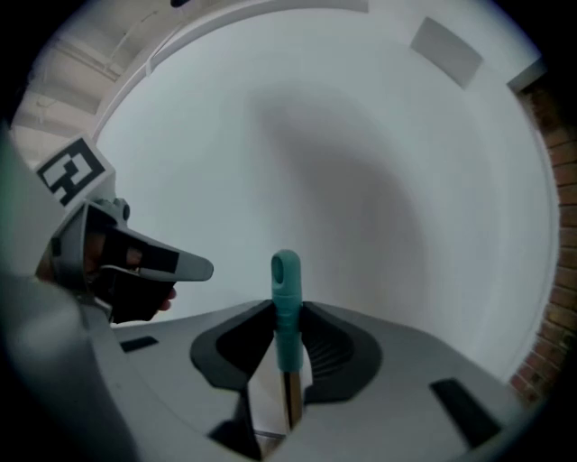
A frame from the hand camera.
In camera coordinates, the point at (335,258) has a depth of 19.6 cm.
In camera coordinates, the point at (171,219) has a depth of 24.0 cm.
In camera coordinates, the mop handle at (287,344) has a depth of 9.6 cm.
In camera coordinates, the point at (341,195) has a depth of 19.1 cm.
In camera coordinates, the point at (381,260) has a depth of 18.6 cm.
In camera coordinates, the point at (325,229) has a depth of 19.7 cm.
